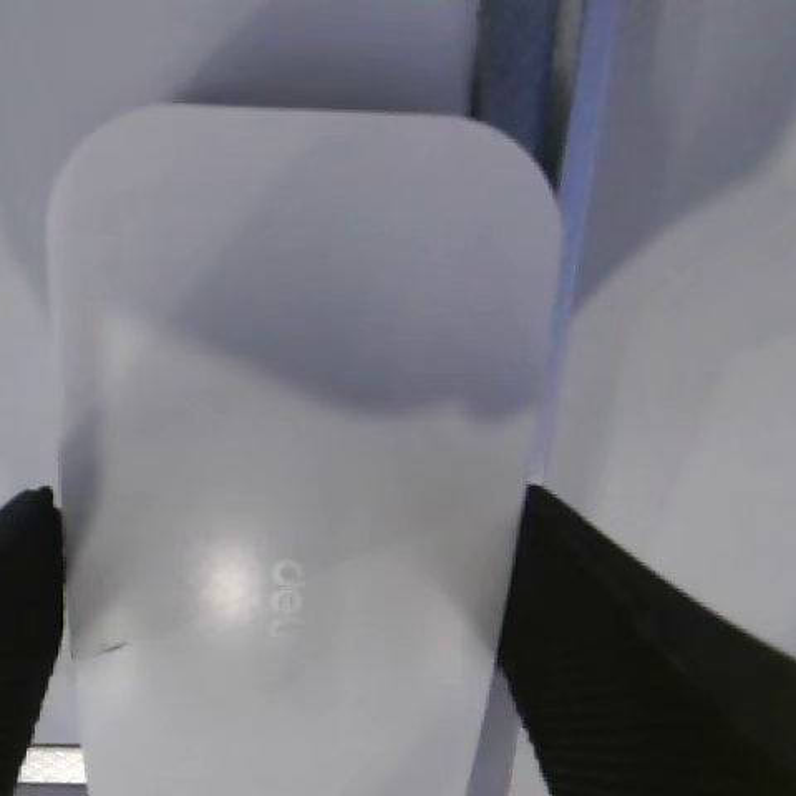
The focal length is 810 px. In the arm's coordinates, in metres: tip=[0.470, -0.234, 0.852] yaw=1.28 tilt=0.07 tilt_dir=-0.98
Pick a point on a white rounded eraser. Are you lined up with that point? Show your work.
White rounded eraser: pixel (294, 448)
Where the gripper would land: (274, 538)
Offset right in the image ≈ 0.003 m
Offset up in the image ≈ 0.022 m
Image right, in the arm's axes = (cos(yaw), sin(yaw)) = (cos(1.28), sin(1.28)) = (0.287, 0.958)
Image up, in the arm's axes = (-sin(yaw), cos(yaw)) = (-0.958, 0.287)
Move = offset right × image right + offset up × image up = 0.003 × (0.287, 0.958) + 0.022 × (-0.958, 0.287) = (-0.020, 0.009) m
Goal = tip + move = (0.470, -0.234) + (-0.020, 0.009) = (0.450, -0.225) m
Length of the move = √((-0.020)² + 0.009²) = 0.022 m
Lined up (within 0.02 m)? 0.022 ≥ 0.02, so no
